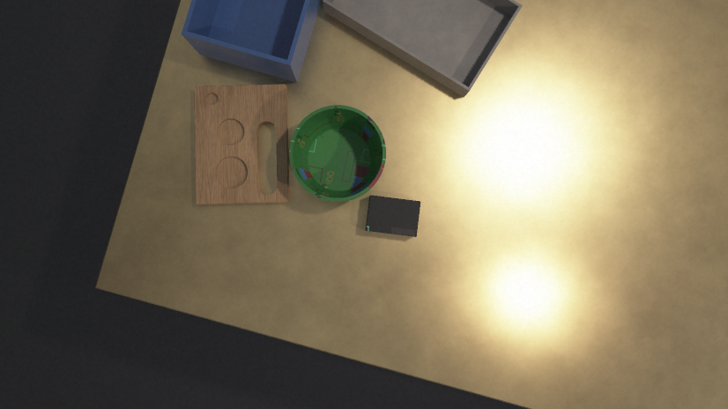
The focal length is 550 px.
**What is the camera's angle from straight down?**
Approximately 2 degrees.

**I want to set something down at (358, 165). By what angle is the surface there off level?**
Approximately 0 degrees.

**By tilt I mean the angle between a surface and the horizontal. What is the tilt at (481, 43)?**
Approximately 0 degrees.

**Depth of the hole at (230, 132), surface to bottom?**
Approximately 6 millimeters.

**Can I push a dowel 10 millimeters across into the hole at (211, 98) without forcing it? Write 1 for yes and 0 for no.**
1

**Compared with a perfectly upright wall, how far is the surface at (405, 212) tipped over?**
Approximately 90 degrees.

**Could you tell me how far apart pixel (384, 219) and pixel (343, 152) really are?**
Approximately 121 millimeters.

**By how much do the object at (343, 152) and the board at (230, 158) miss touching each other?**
Approximately 16 millimeters.

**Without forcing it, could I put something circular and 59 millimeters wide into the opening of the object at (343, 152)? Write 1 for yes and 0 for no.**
1

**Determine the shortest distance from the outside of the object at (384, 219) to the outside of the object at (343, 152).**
Approximately 8 millimeters.

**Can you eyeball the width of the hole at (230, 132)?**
Approximately 40 millimeters.

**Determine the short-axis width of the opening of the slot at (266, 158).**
Approximately 28 millimeters.

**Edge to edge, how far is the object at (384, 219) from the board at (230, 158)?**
Approximately 118 millimeters.

